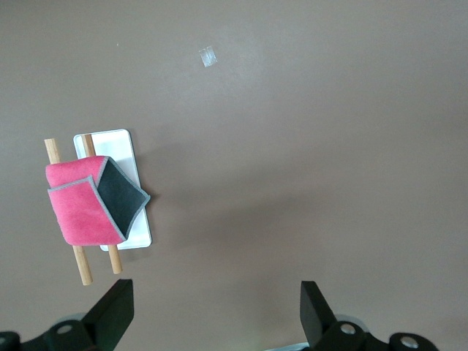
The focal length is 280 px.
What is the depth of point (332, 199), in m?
0.562
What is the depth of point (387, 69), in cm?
50.8
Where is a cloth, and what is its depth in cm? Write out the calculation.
Pixel: (98, 202)
Endpoints: (54, 210), (145, 192)
Size in the image = √((145 − 54)² + (210 − 192)²) = 93 px
Real size ≈ 14.9 cm
Depth = focal length × real size ÷ size in the image = 280 × 14.9 ÷ 93 = 44.9 cm
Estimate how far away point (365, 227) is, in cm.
57.4
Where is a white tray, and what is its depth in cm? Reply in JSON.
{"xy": [112, 142], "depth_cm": 53.7}
